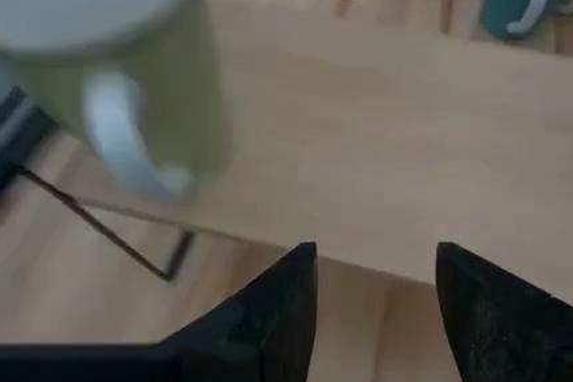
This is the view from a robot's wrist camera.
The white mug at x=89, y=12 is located 0.156 meters from the end effector's fingertips.
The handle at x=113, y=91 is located 0.126 meters from the end effector's fingertips.
